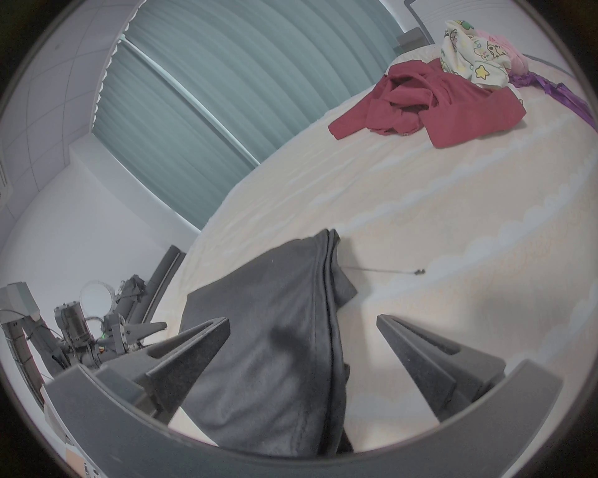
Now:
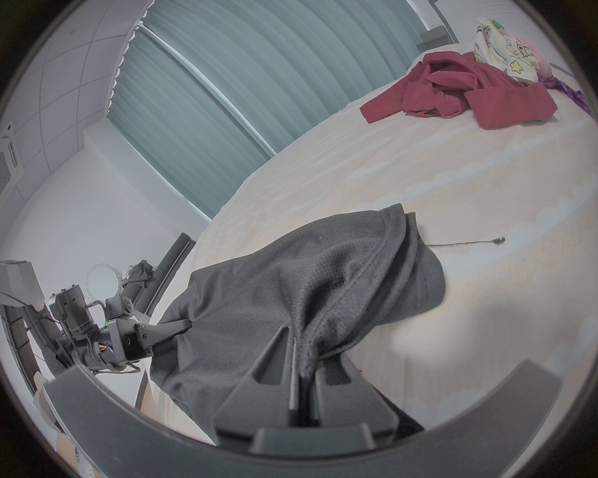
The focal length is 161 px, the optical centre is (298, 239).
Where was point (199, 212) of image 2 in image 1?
[188, 223]
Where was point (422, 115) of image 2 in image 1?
[382, 133]
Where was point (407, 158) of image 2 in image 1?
[359, 185]
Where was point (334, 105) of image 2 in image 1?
[314, 114]
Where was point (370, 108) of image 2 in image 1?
[337, 126]
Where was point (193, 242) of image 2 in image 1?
[183, 254]
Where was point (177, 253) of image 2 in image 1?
[168, 266]
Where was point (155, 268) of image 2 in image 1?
[147, 282]
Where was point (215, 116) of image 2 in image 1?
[198, 129]
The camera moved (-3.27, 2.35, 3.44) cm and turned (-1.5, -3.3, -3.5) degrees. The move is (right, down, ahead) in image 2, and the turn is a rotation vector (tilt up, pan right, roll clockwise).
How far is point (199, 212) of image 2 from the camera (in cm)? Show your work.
In image 1: (188, 223)
Lens distortion: too large to triangulate
Depth by eye ≈ 223.1 cm
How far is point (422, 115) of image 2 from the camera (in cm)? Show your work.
In image 1: (382, 133)
Lens distortion: too large to triangulate
Depth by eye ≈ 18.4 cm
